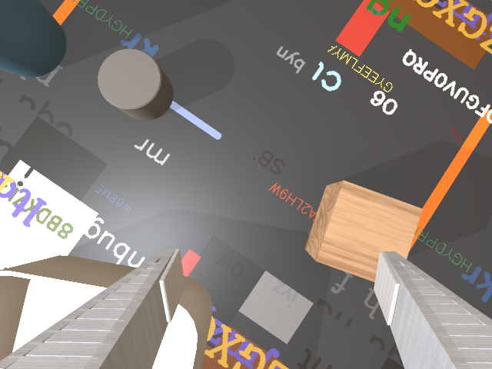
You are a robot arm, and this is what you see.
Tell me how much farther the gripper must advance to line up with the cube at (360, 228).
Approx. 6.9 centimeters.
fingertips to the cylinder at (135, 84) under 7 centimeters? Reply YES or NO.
NO
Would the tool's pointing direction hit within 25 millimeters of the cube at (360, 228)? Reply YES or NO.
NO
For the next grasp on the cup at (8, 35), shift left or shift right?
I'm going with left.
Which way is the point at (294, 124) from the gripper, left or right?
Right for the point at (294, 124).
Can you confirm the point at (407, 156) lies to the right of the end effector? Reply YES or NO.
YES
